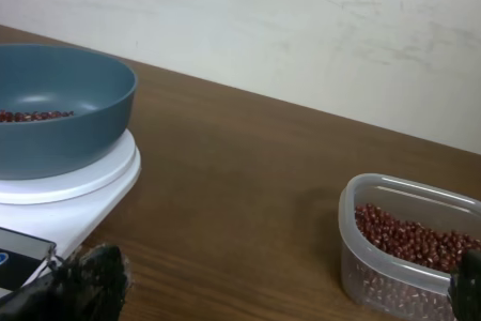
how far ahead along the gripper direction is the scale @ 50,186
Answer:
16.5 cm in the pointing direction.
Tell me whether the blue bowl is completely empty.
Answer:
No, the blue bowl is not completely empty.
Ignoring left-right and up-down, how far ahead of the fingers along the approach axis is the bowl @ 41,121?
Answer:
15.0 cm forward.
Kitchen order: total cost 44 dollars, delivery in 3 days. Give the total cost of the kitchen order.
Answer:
44 dollars
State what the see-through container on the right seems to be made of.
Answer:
It seems to be made of clear plastic.
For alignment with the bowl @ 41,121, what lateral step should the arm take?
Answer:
It's 17.7 cm left.
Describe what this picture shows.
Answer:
A blue bowl with some small dark red beans sits on a white scale at the left of a brown wood-look table, with a clear container of more beans at the right and a pale wall behind.
